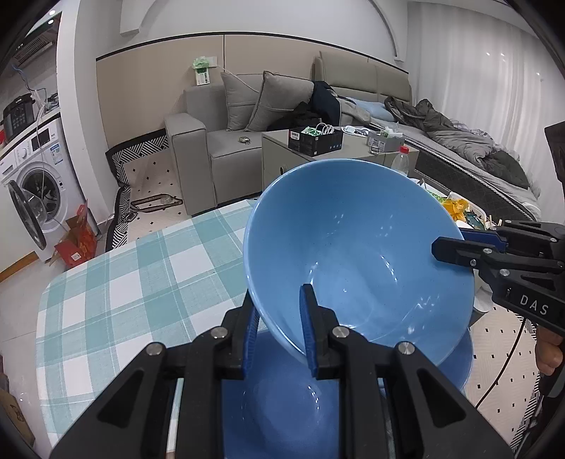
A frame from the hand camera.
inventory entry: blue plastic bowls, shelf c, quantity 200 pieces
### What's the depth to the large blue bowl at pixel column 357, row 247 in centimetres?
19.5 centimetres

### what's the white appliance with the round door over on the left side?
a washing machine

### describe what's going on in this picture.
a black gripper is at a blue bowl tilted over another blue one by a checked tablecloth, with a sofa, a bed and a washing machine in the room behind.

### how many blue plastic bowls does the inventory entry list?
it lists 200 pieces.

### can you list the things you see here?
there are two blue bowls, a checked tablecloth, a black gripper, a washing machine, a grey sofa with cushions, a bed and a sheer curtain.

